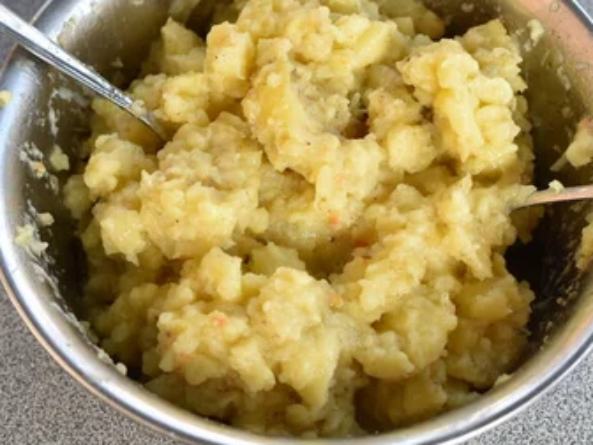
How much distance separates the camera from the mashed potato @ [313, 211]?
46.9cm from the camera.
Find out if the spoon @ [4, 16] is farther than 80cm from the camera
No
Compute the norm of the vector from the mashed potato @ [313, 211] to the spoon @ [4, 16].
Around 12.6cm, point to point.
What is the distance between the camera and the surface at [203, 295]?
45.6cm from the camera.
